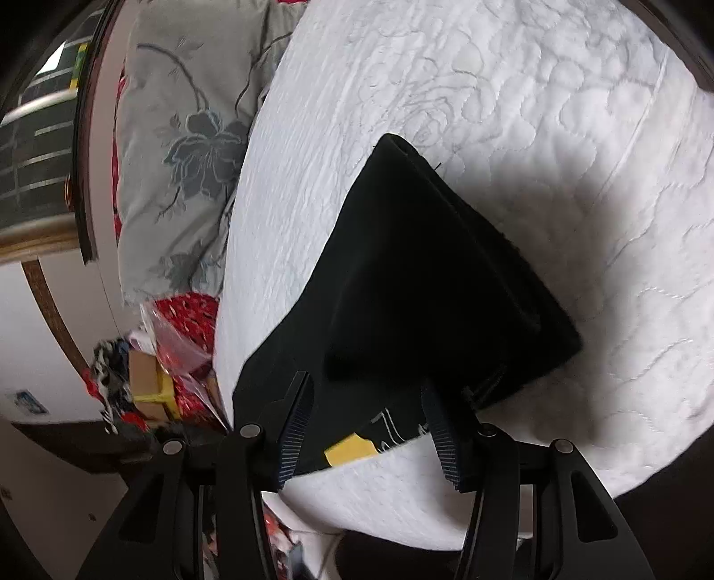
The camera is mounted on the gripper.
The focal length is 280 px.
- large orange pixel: Not in this picture
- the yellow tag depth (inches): 7.3
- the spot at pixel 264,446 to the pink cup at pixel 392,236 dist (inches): Not found
